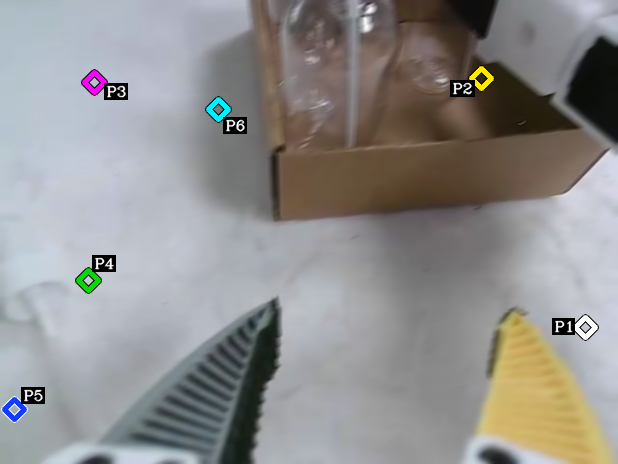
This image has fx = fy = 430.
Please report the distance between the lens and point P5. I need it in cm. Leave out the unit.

15.9

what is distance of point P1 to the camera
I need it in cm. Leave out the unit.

19.0

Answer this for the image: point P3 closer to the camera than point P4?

No.

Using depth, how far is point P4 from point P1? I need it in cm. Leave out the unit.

21.5

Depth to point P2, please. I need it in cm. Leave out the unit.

26.4

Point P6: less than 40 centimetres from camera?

Yes.

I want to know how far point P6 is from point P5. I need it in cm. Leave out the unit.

16.7

